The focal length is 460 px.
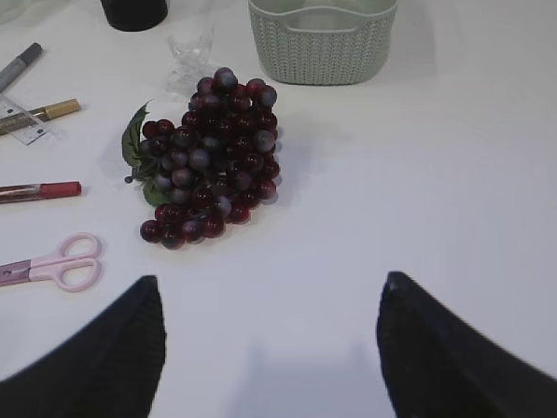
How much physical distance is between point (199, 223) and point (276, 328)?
0.351 ft

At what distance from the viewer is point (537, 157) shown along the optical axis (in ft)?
1.432

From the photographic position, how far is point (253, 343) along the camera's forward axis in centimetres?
34.1

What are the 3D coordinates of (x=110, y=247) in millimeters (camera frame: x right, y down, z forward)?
(-143, 33, 391)

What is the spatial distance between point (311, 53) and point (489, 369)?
1.401 feet

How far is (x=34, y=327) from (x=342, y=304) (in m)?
0.235

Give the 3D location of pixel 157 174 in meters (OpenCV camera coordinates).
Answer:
(-0.108, -0.031, 0.406)

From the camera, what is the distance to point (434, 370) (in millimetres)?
87

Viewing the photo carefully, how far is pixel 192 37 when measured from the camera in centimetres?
56.6

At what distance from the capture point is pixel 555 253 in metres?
0.378

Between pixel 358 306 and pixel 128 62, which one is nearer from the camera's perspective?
pixel 358 306

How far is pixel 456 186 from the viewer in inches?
16.52

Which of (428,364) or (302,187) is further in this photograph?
(302,187)

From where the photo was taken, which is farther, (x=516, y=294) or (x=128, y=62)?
(x=128, y=62)

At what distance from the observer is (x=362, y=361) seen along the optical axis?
1.091 feet

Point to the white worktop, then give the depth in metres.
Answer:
(422,170), 0.432 metres

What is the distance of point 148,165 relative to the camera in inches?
16.26

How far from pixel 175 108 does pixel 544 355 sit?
39.9 centimetres
